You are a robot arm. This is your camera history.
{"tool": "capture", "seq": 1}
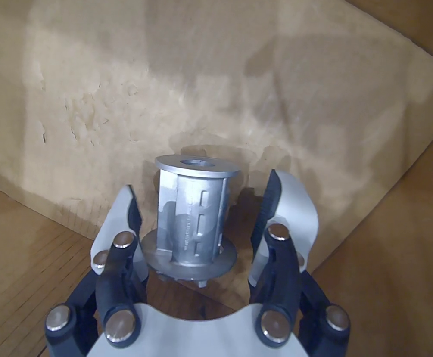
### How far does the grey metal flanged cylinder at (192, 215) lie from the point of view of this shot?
About 9.8 centimetres from the camera.

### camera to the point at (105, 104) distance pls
13.0 centimetres or so.

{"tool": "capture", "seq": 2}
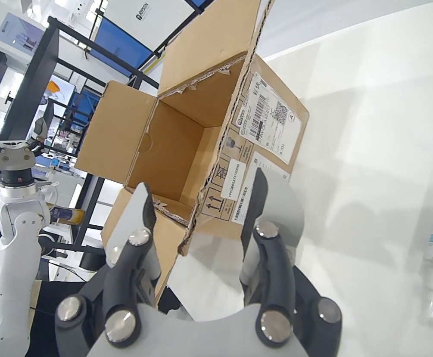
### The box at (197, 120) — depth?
It's 55.2 centimetres away.

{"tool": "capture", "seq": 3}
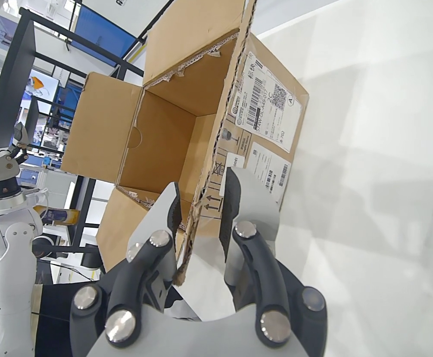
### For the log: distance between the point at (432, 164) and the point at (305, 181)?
Roughly 13.8 centimetres.

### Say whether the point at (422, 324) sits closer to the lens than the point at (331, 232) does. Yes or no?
yes

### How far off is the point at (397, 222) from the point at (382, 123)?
Looks like 11.5 centimetres.

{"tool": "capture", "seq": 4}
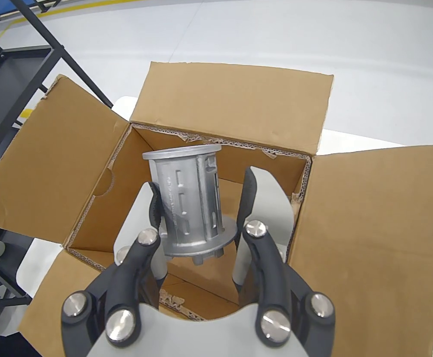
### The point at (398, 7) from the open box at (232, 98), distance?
Somewhere around 193.7 centimetres.

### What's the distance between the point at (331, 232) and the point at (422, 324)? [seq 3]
It's about 11.8 centimetres.

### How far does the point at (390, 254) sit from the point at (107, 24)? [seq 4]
approx 263.7 centimetres

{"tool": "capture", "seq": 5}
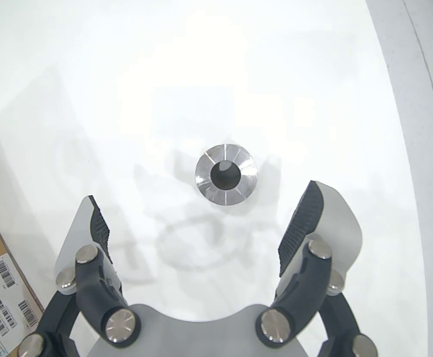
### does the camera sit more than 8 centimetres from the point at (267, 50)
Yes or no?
yes

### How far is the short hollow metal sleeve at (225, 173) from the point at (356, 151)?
Close to 10.8 centimetres.

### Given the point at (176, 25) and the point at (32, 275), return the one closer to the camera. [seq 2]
Closer: the point at (32, 275)

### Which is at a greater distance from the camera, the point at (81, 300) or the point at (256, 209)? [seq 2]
The point at (256, 209) is the farther one.

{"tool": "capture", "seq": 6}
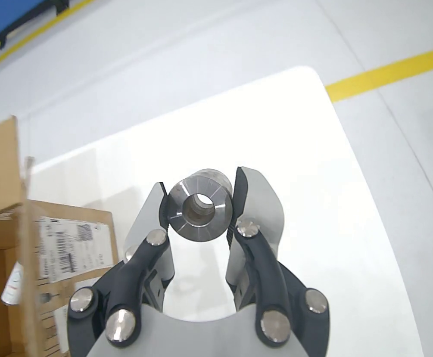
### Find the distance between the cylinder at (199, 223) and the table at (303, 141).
The distance is about 27.9 centimetres.

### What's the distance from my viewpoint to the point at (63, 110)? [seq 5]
Depth: 18.2 centimetres.

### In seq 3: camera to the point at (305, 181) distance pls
It's roughly 30.6 centimetres from the lens.

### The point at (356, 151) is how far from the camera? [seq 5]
About 15.9 centimetres from the camera.

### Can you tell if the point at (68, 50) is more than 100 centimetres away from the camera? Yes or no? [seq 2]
yes

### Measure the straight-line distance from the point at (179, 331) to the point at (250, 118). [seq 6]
I'd say 34.4 centimetres.

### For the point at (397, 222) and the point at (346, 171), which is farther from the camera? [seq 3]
Farther: the point at (346, 171)

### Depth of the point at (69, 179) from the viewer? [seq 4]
The camera is 29.6 centimetres from the point at (69, 179).

